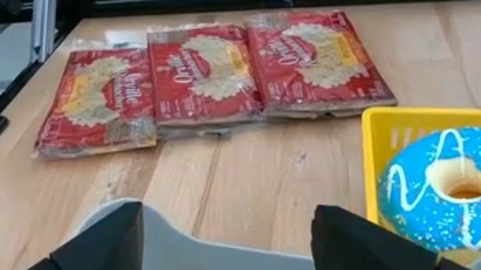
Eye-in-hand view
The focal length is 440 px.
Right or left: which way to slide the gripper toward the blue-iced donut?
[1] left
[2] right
[2] right
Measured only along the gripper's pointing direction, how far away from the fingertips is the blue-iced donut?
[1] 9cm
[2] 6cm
[1] 9cm
